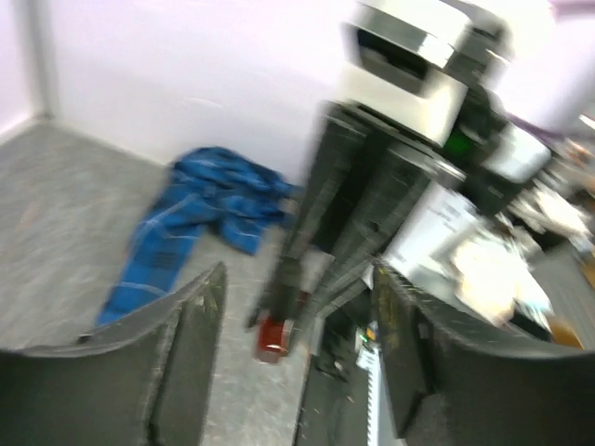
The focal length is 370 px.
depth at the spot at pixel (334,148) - 7.4 inches
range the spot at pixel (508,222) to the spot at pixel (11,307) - 49.8 inches
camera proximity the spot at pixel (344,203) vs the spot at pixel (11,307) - the spot at pixel (344,203)
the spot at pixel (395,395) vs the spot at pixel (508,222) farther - the spot at pixel (508,222)
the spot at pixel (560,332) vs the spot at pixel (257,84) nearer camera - the spot at pixel (257,84)
